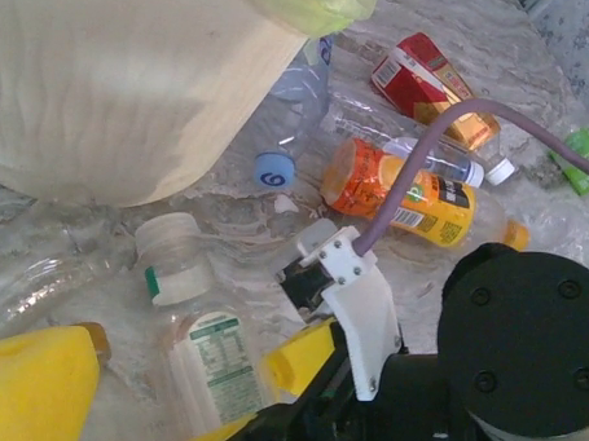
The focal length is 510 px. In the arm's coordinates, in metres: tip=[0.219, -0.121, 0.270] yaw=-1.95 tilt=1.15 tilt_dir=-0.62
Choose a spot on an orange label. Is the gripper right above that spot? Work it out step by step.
Orange label: pixel (435, 210)
Going straight down, the gripper lands: below the image
Offset right in the image: about 0.198 m
Offset up in the image: about 0.205 m
Image right, in the arm's axes = (cos(yaw), sin(yaw)) = (cos(-1.95), sin(-1.95)) = (-0.370, -0.929)
Image up, in the arm's axes = (-sin(yaw), cos(yaw)) = (0.929, -0.370)
Move = offset right * image right + offset up * image up = 0.198 * (-0.370, -0.929) + 0.205 * (0.929, -0.370) = (0.117, -0.260) m
Target = tip + move = (0.219, -0.121) + (0.117, -0.260) = (0.336, -0.381) m
Length of the move = sqrt(0.117^2 + (-0.260)^2) = 0.285 m
Lined up (within 0.02 m)? 0.285 >= 0.02, so no
